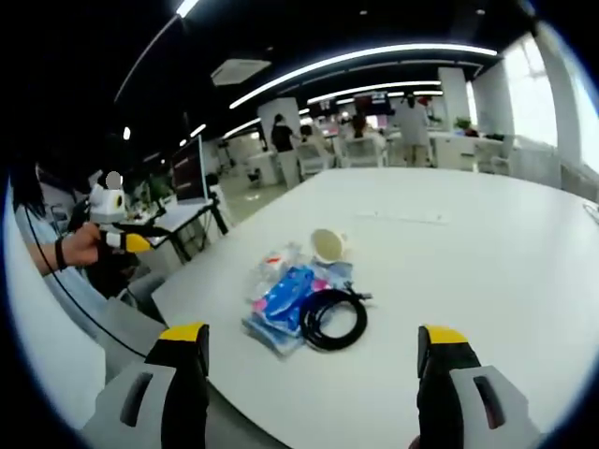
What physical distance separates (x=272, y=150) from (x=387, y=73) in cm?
396.0

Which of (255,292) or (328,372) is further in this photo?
(255,292)

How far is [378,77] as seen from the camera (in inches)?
153.32

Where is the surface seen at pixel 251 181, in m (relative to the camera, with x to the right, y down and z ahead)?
(-1.296, -1.191, 4.303)

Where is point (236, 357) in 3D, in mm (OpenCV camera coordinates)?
(-121, 209, 271)

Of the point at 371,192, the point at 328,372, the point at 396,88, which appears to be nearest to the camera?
the point at 328,372

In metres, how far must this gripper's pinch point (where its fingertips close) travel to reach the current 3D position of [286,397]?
0.188

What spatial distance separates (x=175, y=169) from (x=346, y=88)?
16.814ft

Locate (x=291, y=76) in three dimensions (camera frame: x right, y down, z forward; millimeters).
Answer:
(-341, -3261, 3133)

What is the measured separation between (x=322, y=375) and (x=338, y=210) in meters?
0.534

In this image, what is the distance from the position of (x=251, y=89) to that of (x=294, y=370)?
4848 mm

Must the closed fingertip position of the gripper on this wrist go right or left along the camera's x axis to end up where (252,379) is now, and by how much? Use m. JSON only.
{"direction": "left", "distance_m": 0.096}

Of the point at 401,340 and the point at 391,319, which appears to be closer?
the point at 401,340

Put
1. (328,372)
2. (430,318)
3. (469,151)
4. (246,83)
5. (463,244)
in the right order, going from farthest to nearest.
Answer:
(246,83) → (469,151) → (463,244) → (430,318) → (328,372)

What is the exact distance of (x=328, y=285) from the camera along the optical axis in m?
0.360

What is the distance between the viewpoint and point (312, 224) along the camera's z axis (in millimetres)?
621

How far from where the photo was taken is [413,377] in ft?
0.598

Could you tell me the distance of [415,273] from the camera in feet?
1.125

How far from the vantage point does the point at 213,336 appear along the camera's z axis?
0.318 m

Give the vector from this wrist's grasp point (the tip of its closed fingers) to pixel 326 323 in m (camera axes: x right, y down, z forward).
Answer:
(0.019, 0.092, 0.176)

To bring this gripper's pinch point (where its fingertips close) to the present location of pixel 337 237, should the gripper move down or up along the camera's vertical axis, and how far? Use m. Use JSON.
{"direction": "up", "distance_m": 0.049}

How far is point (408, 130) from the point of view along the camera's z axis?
2226 mm

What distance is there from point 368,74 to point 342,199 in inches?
212.63

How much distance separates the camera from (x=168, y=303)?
0.425m

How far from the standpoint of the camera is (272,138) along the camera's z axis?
3270mm

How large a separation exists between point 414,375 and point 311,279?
24.5cm
